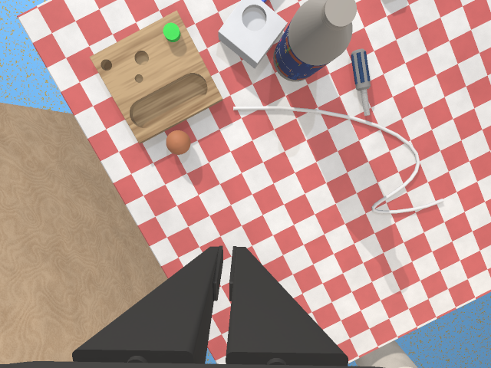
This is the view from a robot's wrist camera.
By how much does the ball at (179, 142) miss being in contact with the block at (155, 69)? around 0.7 centimeters
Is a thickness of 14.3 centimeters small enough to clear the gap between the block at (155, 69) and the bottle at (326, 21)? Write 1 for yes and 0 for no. 0
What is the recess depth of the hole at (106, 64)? around 1.8 centimeters
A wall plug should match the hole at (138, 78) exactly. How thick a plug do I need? around 1.1 centimeters
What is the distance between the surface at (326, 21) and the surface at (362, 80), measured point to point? around 19.9 centimeters
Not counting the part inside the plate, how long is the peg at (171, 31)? around 1.2 centimeters
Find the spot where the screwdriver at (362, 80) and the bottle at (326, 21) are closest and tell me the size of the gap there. around 4.6 centimeters
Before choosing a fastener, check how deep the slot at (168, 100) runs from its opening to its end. around 1.7 centimeters
